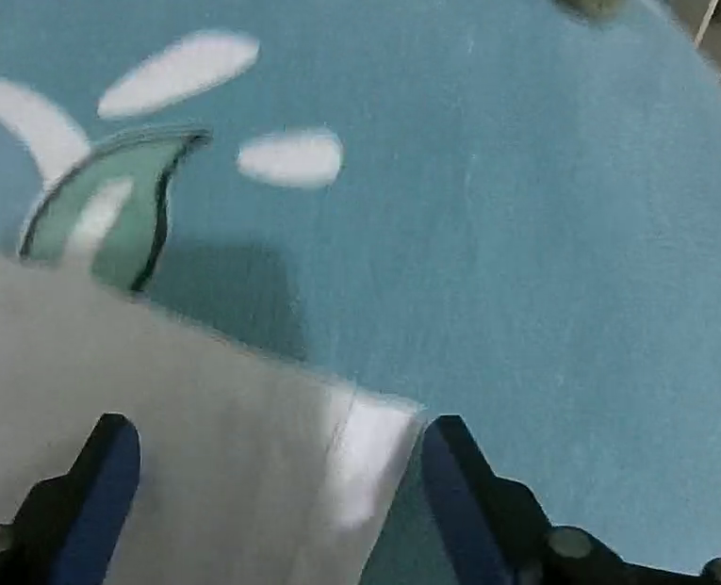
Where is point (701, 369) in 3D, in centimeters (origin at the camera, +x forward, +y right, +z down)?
(14.3, 9.8, 2.2)

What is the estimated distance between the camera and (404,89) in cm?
19.6

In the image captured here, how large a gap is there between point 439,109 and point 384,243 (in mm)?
63

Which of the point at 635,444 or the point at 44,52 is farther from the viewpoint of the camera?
the point at 44,52

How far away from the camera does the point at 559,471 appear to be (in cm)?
12.6

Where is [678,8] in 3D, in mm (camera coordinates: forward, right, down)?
(680, 482, -407)

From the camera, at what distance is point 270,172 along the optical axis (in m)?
0.172

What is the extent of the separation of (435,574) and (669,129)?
0.592 feet

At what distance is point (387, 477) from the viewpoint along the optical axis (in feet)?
0.404

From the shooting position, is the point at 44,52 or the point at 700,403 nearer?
the point at 700,403

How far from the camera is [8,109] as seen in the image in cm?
18.8

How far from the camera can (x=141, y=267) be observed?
5.92 inches

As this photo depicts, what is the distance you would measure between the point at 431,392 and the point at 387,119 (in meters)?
0.097

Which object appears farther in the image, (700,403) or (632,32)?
(632,32)

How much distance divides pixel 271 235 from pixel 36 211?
0.078 m

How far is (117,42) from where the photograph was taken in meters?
0.212

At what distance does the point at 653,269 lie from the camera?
160 mm
